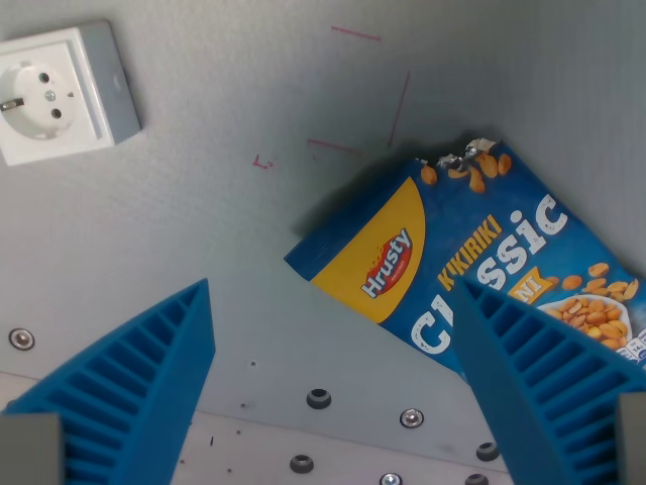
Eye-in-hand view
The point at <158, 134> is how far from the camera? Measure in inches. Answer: 14.8 in
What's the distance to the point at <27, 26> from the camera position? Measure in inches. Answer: 13.7 in
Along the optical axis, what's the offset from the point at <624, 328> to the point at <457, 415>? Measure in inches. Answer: 2.6 in
